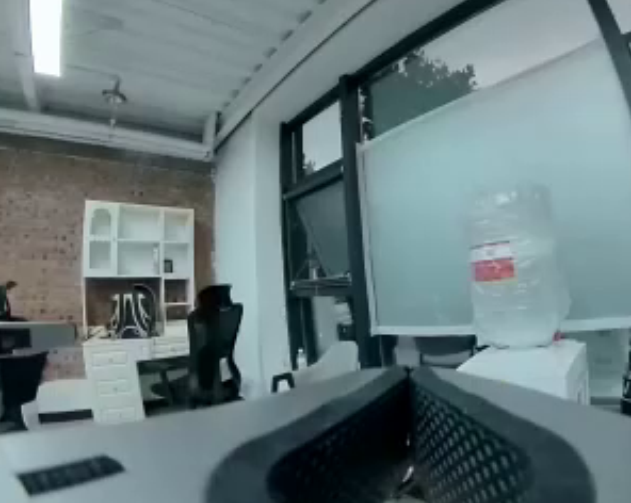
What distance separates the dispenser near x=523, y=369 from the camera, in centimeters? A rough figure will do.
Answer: About 64 cm.
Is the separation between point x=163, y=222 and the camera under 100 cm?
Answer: Nope.
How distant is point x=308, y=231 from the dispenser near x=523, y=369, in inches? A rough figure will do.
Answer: It's about 86 in.
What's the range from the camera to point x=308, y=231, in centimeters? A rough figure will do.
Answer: 271 cm, roughly.
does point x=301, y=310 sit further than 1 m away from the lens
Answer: Yep.
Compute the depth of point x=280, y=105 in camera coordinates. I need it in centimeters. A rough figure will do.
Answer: Roughly 263 cm.
